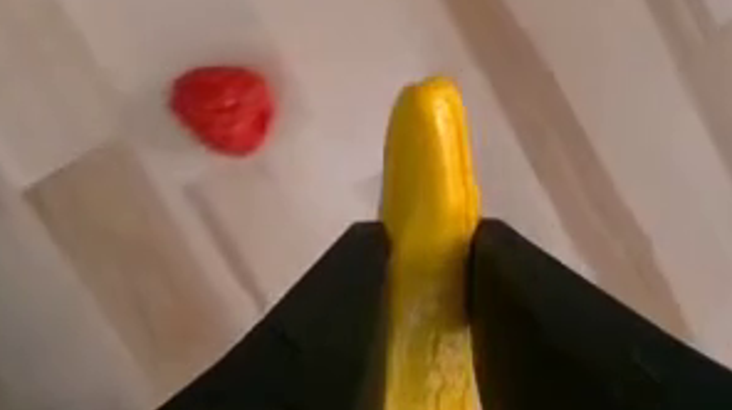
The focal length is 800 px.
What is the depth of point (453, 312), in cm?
10.2
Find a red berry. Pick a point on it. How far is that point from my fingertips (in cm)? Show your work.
Where the fingertips would meet: at (435, 253), depth ~ 10.9 cm
Red berry: at (221, 100), depth ~ 19.9 cm
Ahead = object depth - fingertip depth = 19.9 - 10.9 = 9.0 cm
Right of the fingertips ~ -4.4 cm
Down from the fingertips ~ -2.3 cm
Straight-line distance = sqrt(ahead**2 + right**2 + down**2) = sqrt(9.0**2 + (-4.4)**2 + (-2.3)**2) = 10.3 cm
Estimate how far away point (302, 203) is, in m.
0.22
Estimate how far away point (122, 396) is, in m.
0.25
